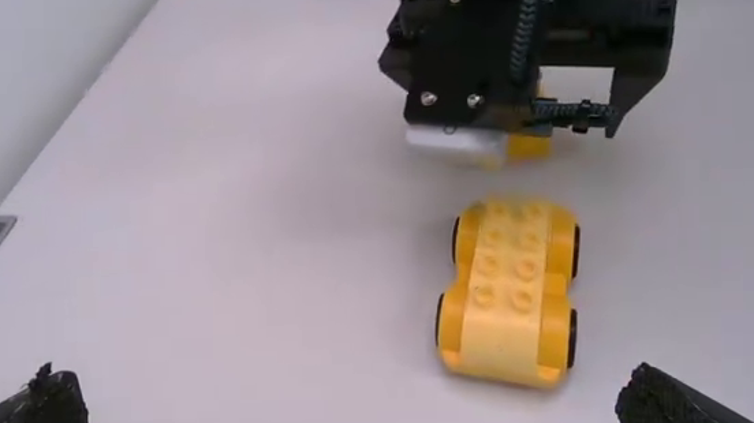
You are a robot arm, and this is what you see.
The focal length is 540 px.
- Determine how far the end effector tips are from the yellow car. Tell me briefly.
- Roughly 14.8 cm.
